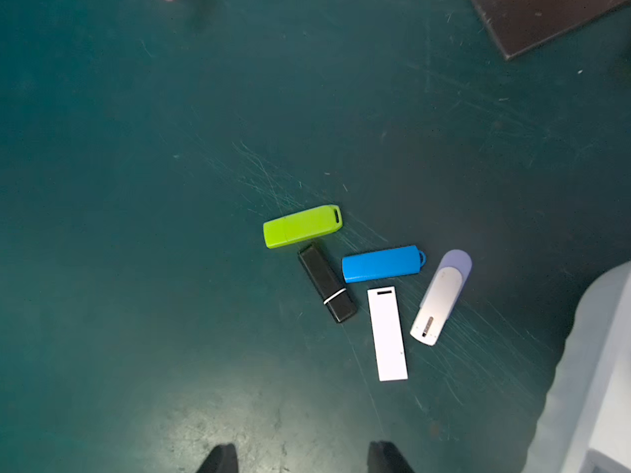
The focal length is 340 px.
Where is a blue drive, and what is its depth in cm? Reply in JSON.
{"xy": [383, 263], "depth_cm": 22.9}
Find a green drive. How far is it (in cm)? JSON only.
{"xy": [303, 226], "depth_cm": 24.5}
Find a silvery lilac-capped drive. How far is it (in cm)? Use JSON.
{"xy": [441, 298], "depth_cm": 21.6}
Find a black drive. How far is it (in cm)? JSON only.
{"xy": [326, 282], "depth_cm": 23.6}
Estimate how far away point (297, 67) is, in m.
0.277
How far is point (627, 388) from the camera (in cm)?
19.0
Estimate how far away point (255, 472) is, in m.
0.236
